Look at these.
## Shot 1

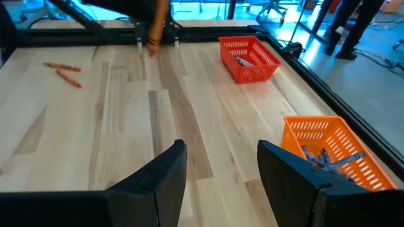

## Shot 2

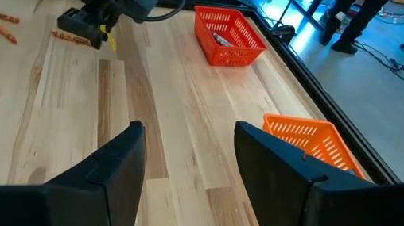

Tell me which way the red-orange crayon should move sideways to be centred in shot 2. right
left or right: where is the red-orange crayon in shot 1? left
